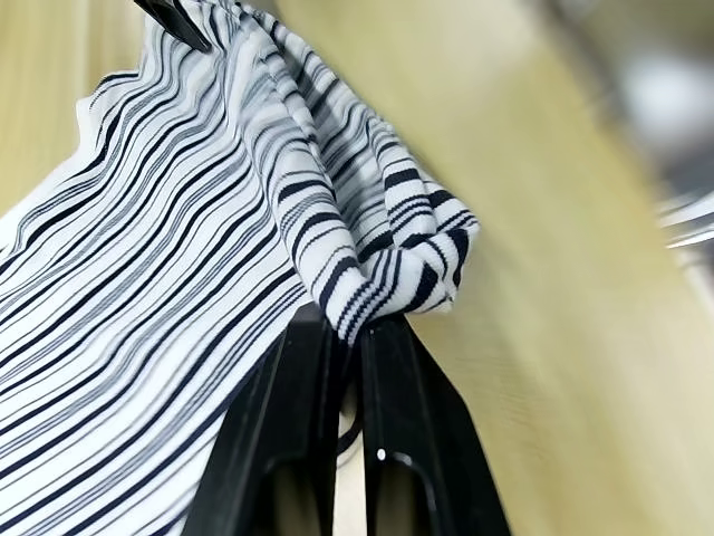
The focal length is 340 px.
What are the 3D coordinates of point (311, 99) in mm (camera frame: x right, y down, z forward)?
(-25, -96, 174)

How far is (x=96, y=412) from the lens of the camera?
16.0 centimetres

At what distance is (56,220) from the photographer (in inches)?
7.89

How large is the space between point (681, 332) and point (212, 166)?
0.724 ft

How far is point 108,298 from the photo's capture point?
0.584ft

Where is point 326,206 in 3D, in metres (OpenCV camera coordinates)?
(-0.011, -0.026, 0.109)

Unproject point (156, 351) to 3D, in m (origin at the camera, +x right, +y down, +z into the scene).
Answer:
(-0.096, 0.031, 0.160)

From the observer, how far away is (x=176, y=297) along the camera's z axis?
0.548ft

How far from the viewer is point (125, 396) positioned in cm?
15.9

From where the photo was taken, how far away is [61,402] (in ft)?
0.54

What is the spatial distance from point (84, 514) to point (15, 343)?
102 mm

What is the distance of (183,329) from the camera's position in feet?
0.53

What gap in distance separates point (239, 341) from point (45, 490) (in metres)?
0.11

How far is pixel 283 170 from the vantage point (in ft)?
0.43

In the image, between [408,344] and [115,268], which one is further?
[115,268]

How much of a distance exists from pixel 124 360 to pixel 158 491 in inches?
2.45

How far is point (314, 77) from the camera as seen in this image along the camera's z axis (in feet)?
0.58

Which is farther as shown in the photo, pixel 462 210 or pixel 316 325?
pixel 462 210

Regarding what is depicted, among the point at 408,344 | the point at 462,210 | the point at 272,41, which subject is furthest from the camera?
the point at 272,41

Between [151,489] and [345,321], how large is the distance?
0.14 metres

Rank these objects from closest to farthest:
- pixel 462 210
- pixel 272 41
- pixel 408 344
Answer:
pixel 408 344
pixel 462 210
pixel 272 41

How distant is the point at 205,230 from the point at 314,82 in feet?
0.31

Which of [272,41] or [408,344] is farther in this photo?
[272,41]
